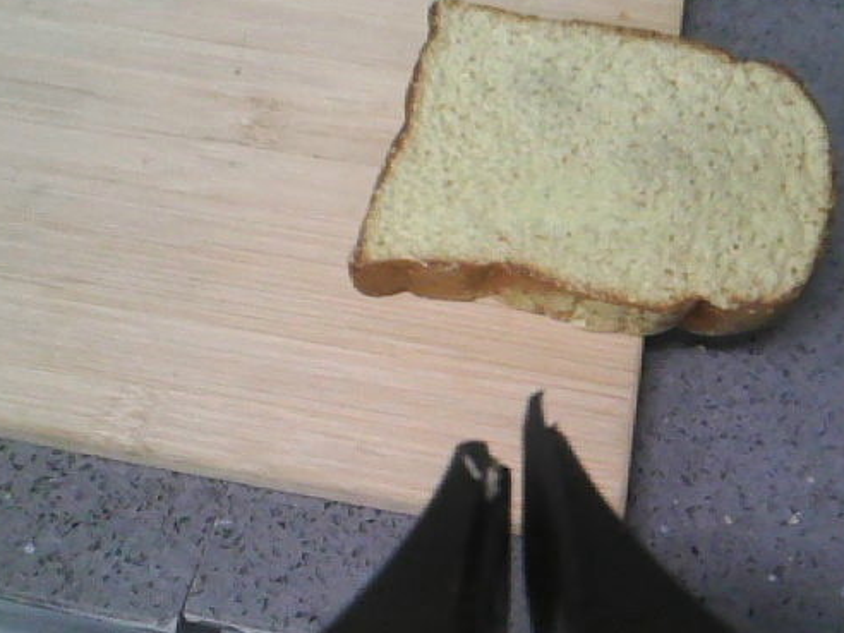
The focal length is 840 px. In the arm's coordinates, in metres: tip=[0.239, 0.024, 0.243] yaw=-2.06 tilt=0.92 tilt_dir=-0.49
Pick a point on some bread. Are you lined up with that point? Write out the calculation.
Bread: pixel (618, 179)
Where the gripper would land if lowered vertically: (519, 501)
Offset right in the image ≈ 0.035 m
Offset up in the image ≈ 0.131 m
Image right, in the arm's axes = (cos(yaw), sin(yaw)) = (cos(-2.06), sin(-2.06)) = (-0.470, -0.883)
Image up, in the arm's axes = (-sin(yaw), cos(yaw)) = (0.883, -0.470)
Move = offset right × image right + offset up × image up = 0.035 × (-0.470, -0.883) + 0.131 × (0.883, -0.470) = (0.099, -0.092) m
Goal = tip + move = (0.239, 0.024) + (0.099, -0.092) = (0.338, -0.068) m
Distance to move = √(0.099² + (-0.092)²) = 0.135 m
Lined up (within 0.02 m)? 0.135 ≥ 0.02, so no
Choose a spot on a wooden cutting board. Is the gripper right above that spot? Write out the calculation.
Wooden cutting board: pixel (184, 62)
Where the gripper would land if lowered vertically: (519, 501)
Offset right in the image ≈ -0.118 m
Offset up in the image ≈ 0.199 m
Image right, in the arm's axes = (cos(yaw), sin(yaw)) = (cos(-2.06), sin(-2.06)) = (-0.470, -0.883)
Image up, in the arm's axes = (-sin(yaw), cos(yaw)) = (0.883, -0.470)
Move = offset right × image right + offset up × image up = -0.118 × (-0.470, -0.883) + 0.199 × (0.883, -0.470) = (0.231, 0.011) m
Goal = tip + move = (0.239, 0.024) + (0.231, 0.011) = (0.470, 0.035) m
Distance to move = √(0.231² + 0.011²) = 0.231 m
Lined up (within 0.02 m)? 0.231 ≥ 0.02, so no
